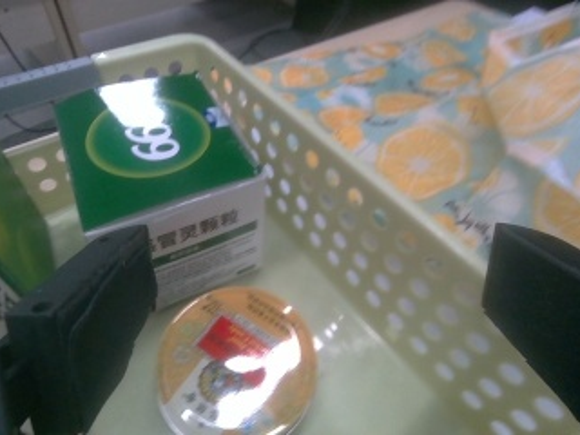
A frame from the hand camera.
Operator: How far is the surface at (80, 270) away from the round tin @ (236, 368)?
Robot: 4.4in.
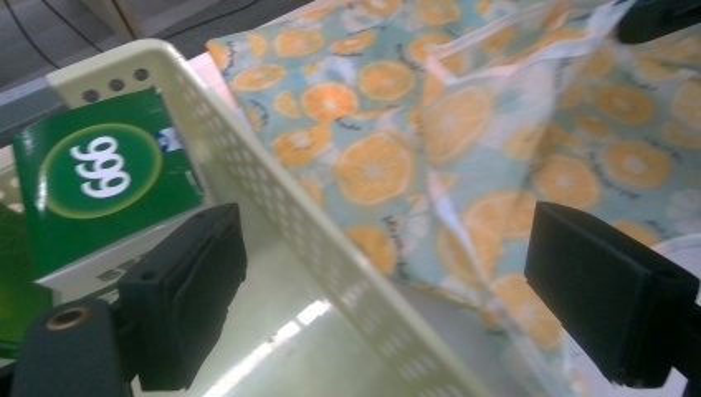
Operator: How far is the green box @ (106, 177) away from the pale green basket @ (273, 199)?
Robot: 3.2in.
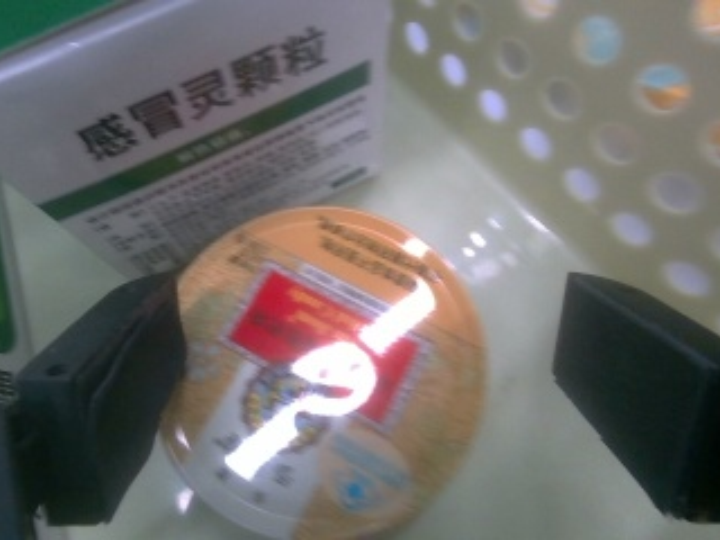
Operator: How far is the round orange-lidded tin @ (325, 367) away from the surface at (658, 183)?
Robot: 3.1in.
